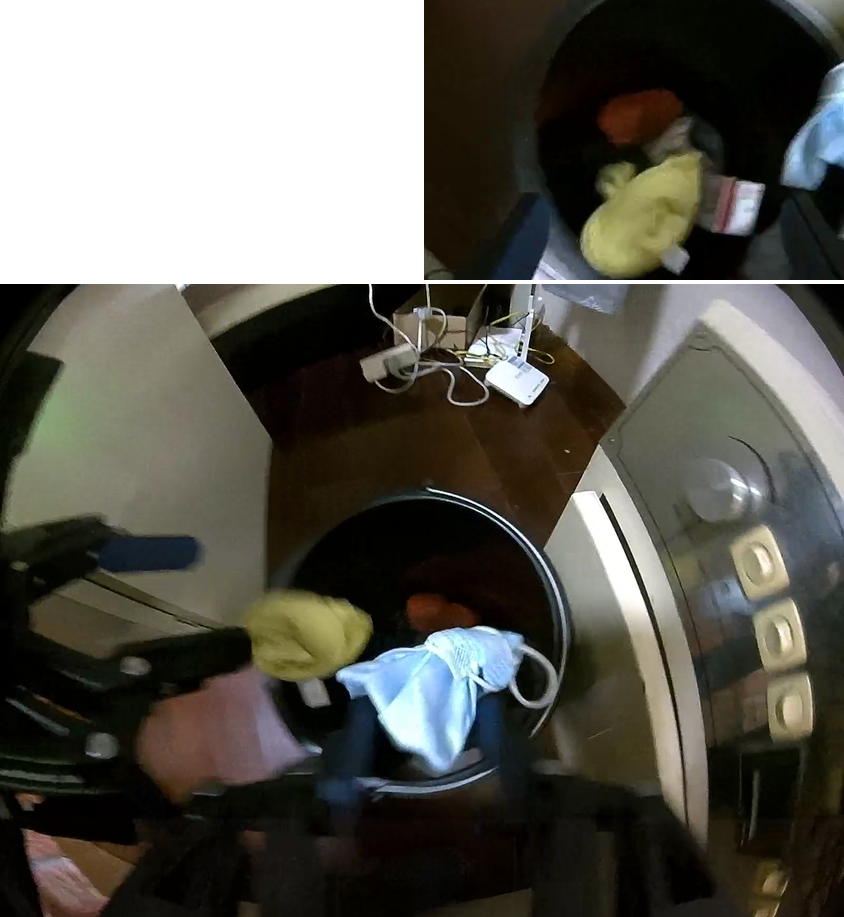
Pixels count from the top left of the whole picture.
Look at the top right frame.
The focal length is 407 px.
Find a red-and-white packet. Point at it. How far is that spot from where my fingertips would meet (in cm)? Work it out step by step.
Where the fingertips would meet: at (659, 200), depth ≈ 13.1 cm
Red-and-white packet: at (739, 205), depth ≈ 34.1 cm
Ahead = object depth - fingertip depth = 34.1 - 13.1 = 21.0 cm
Right of the fingertips ≈ 6.9 cm
Down from the fingertips ≈ 6.1 cm
Distance = sqrt(ahead^2 + right^2 + down^2) = sqrt(21.0^2 + 6.9^2 + 6.1^2) = 22.9 cm
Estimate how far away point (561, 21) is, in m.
0.25
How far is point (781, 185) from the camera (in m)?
0.35
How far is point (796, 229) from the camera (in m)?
0.10
